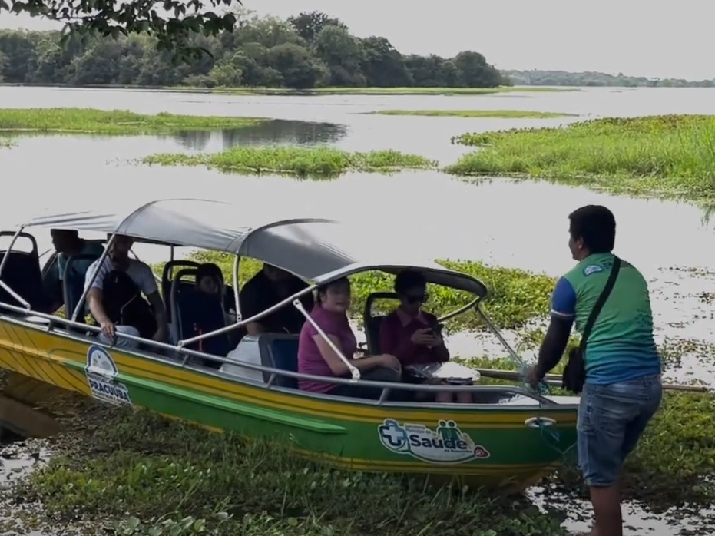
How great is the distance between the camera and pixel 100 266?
30.0 ft

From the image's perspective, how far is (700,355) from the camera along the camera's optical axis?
1121 cm

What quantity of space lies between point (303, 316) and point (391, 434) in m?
1.62

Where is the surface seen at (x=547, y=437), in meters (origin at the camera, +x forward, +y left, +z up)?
(6.67, -1.02, -0.91)

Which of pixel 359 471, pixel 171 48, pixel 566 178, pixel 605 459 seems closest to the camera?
pixel 605 459

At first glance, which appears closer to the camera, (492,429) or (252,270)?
(492,429)

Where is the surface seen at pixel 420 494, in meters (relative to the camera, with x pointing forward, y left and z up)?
(6.85, -0.35, -1.25)

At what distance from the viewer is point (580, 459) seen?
6092 millimetres

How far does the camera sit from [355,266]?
741cm

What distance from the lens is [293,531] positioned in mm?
6265

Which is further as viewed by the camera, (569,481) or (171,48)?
(171,48)

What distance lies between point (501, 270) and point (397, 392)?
7.95 meters

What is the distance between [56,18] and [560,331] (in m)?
4.26

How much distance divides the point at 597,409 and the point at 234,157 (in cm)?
2715

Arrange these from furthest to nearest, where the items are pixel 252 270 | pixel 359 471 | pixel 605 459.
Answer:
pixel 252 270 > pixel 359 471 > pixel 605 459

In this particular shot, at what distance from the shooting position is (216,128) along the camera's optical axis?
50.9 m

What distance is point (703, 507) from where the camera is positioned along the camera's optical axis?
7235mm

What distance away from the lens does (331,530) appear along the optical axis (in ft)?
20.4

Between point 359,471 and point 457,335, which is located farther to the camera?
point 457,335

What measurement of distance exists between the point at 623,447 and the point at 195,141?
37.8 m

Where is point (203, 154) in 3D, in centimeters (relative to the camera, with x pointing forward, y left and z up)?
(3543, 440, 324)

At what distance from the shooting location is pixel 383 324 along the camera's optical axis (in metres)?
7.71

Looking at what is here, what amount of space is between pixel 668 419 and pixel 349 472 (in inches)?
105
